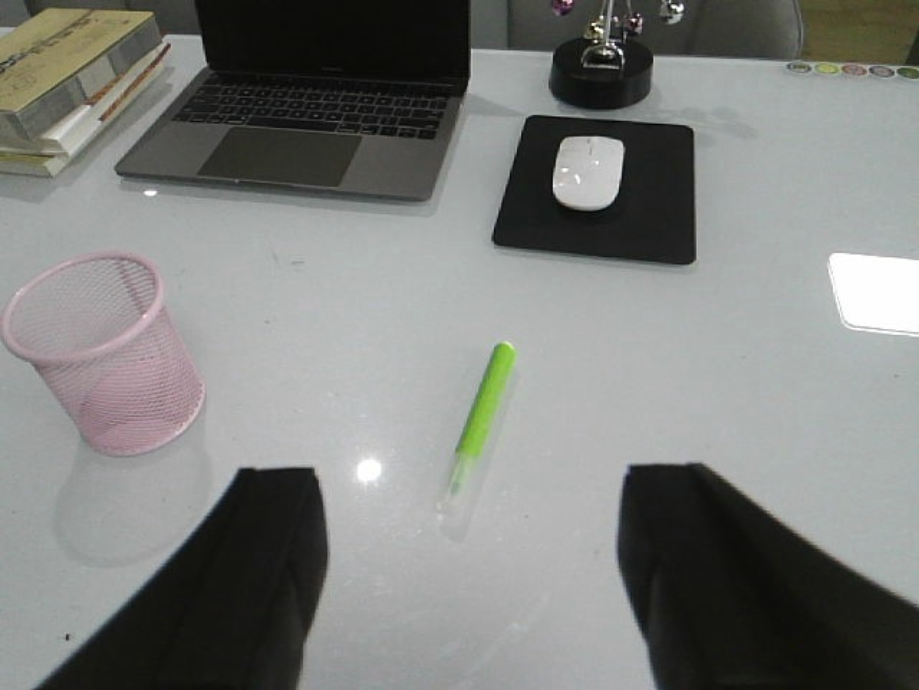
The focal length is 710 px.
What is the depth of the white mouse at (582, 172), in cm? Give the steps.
Real size ≈ 5.7 cm
Endpoints: (555, 169), (620, 177)
Size in pixels = √((620 - 555)² + (177 - 169)²) = 65 px
Distance from the camera = focal length × real size / size in pixels = 710 × 5.7 / 65 = 62.3 cm
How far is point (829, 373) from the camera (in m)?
0.483
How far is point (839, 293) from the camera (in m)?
0.533
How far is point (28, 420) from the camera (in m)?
0.482
